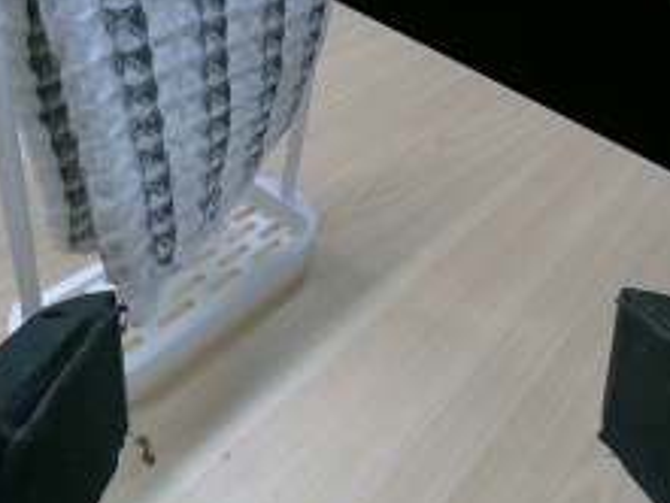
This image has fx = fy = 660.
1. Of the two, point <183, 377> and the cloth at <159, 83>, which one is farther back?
point <183, 377>
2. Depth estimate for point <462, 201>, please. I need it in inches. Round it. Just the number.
17
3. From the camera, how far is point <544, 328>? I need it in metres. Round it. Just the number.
0.36
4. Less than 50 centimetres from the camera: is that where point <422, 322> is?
yep
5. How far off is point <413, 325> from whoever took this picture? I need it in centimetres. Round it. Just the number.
34
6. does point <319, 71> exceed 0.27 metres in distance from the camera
yep
